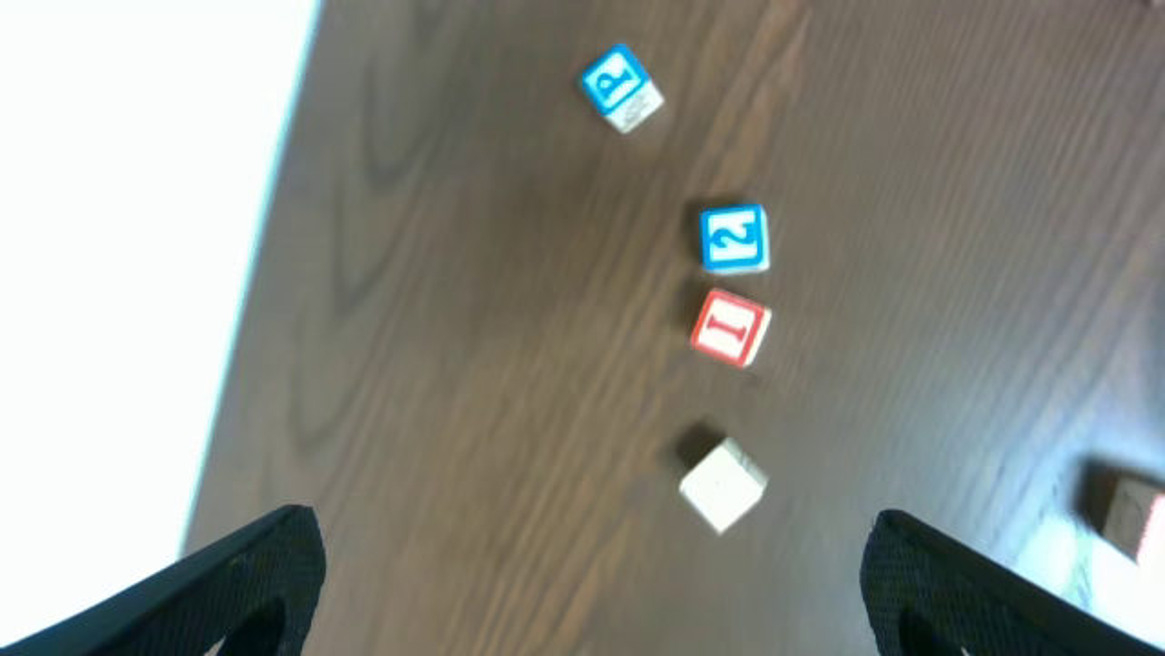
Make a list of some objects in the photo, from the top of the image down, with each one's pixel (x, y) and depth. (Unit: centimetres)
1. blue number cube: [619, 88], 31.5 cm
2. blue number cube: [734, 239], 29.1 cm
3. red number cube: [730, 328], 29.1 cm
4. white cube: [723, 485], 29.2 cm

